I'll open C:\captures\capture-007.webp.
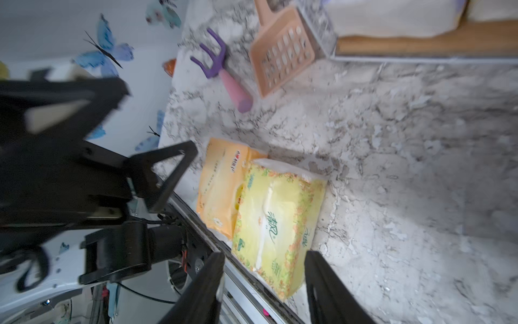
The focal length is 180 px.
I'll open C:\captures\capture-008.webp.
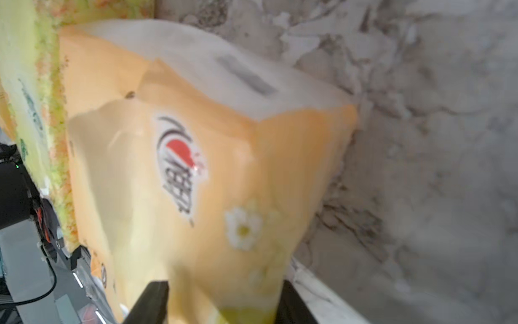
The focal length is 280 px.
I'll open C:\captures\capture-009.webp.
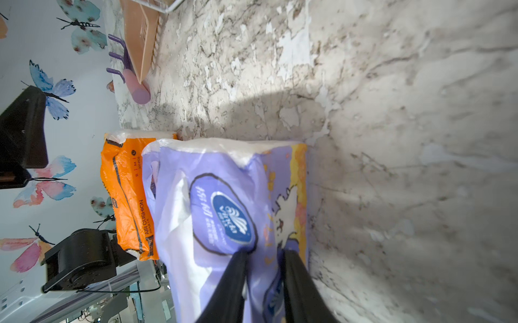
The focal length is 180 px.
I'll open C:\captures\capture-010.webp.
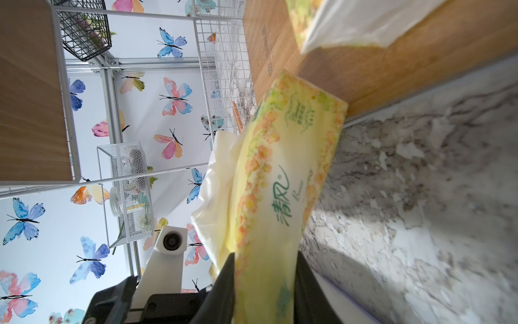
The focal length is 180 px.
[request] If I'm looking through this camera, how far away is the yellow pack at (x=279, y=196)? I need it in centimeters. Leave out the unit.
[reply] 7.8
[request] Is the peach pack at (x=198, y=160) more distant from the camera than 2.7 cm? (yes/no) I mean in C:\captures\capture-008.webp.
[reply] yes
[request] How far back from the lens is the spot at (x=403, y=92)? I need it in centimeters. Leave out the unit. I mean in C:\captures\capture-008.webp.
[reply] 8.1
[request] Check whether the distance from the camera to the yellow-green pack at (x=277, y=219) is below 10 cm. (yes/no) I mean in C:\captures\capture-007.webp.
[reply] no
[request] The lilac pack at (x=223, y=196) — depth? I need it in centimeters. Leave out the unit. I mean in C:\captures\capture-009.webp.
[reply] 8.2
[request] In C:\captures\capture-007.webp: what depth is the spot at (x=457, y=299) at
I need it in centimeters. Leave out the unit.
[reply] 14.1
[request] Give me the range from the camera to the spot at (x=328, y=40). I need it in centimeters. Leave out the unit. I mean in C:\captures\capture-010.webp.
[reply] 6.4
